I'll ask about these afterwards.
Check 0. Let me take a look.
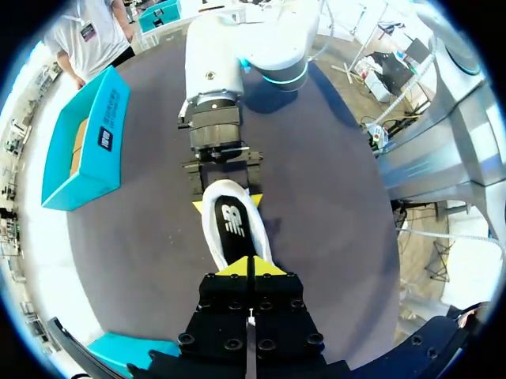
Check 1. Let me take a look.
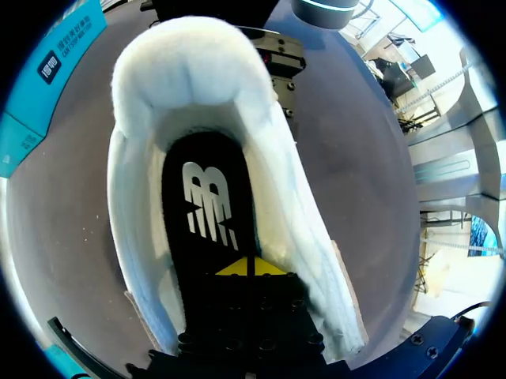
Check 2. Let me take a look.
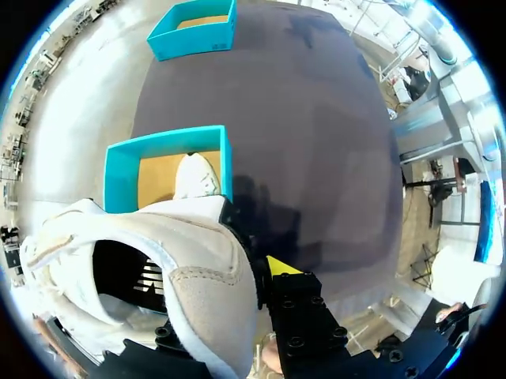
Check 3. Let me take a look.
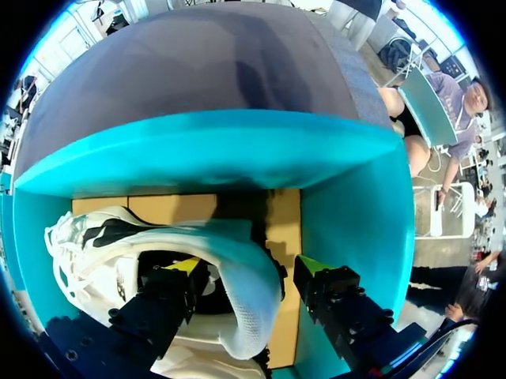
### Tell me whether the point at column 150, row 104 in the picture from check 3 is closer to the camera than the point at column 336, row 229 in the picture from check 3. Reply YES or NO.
NO

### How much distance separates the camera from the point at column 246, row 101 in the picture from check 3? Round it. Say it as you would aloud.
twenty centimetres

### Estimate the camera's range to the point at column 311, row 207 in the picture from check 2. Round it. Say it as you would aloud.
forty-three centimetres

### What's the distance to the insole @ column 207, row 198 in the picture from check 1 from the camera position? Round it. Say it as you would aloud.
ten centimetres

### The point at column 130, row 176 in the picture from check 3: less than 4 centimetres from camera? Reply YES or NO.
NO

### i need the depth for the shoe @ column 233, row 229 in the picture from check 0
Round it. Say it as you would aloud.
twenty-eight centimetres

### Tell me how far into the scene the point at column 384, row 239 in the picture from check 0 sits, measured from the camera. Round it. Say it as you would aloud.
thirty-two centimetres

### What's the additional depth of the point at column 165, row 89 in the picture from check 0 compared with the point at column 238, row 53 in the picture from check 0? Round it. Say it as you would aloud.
seventeen centimetres

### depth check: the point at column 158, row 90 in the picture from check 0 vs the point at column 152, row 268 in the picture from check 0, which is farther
the point at column 158, row 90 in the picture from check 0

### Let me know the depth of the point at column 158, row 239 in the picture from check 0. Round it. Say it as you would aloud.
thirty-one centimetres

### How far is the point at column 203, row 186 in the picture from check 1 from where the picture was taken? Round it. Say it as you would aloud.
ten centimetres

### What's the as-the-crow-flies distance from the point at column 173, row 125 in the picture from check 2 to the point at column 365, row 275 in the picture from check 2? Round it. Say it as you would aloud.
eighty centimetres

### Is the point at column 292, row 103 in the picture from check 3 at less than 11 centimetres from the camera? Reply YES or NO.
NO

